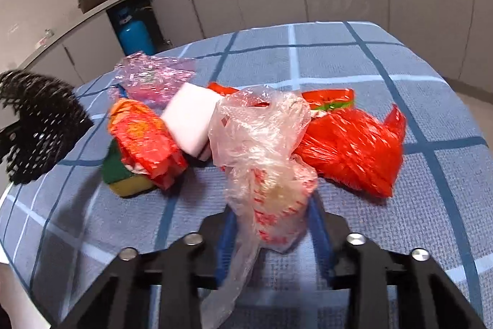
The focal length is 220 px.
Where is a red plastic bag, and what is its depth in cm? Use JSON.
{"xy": [350, 151], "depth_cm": 13.0}
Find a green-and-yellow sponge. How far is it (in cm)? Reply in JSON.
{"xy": [126, 183], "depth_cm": 15.9}
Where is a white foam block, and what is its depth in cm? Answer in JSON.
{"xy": [190, 119], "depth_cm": 17.4}
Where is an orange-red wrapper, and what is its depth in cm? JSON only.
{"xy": [141, 136], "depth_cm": 12.5}
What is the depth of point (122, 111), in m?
0.14
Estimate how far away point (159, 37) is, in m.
1.70
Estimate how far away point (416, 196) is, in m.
0.13
